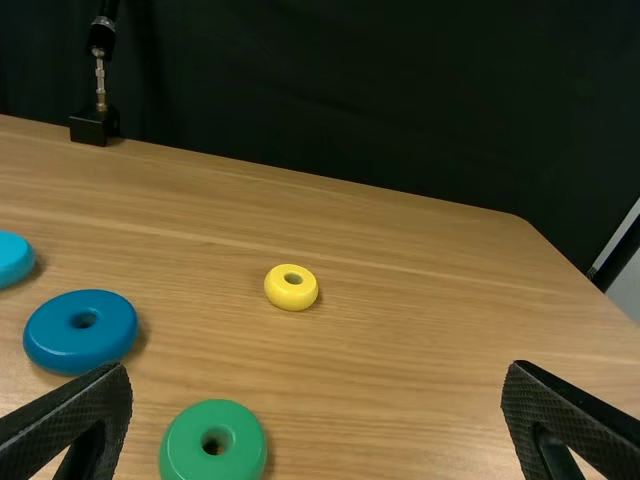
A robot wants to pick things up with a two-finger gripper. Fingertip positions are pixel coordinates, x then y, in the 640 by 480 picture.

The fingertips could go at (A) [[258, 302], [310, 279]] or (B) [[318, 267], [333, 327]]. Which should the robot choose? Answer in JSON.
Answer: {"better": "A", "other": "misses"}

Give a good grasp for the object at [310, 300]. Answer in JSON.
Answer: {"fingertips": [[252, 283], [326, 302]]}

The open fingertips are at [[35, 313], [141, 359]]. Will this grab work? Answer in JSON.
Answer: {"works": true}

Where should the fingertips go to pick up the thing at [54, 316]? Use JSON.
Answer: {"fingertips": [[3, 352], [152, 324]]}

